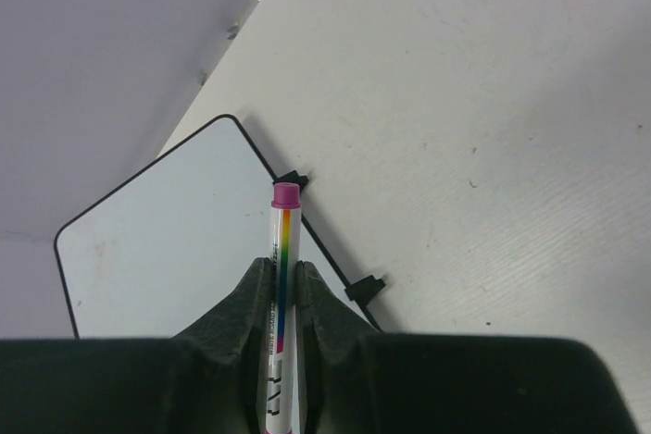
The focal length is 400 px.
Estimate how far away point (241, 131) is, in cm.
51.6
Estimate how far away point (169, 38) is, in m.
0.61
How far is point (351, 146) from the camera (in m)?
0.43
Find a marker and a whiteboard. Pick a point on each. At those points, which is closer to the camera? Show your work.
Marker: pixel (284, 212), depth ≈ 13.8 cm
Whiteboard: pixel (159, 249), depth ≈ 48.0 cm
Compare the depths: 13.8 < 48.0
Answer: marker
